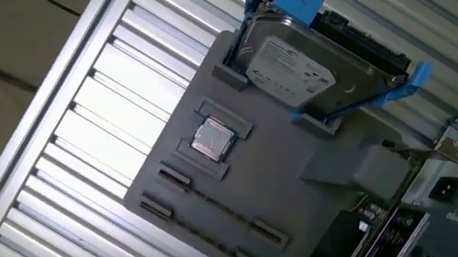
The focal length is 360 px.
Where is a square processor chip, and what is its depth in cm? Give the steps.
Location: (213, 139)
Endpoints: (203, 154), (222, 124)
Apparent span = √((222 - 203)² + (154 - 124)²) = 36 px
Actual span ≈ 3.4 cm
Depth = focal length · actual span / apparent span = 360 · 3.4 / 36 = 34.0 cm
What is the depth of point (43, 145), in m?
0.37
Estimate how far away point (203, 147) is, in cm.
35.5
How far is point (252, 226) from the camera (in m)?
0.36
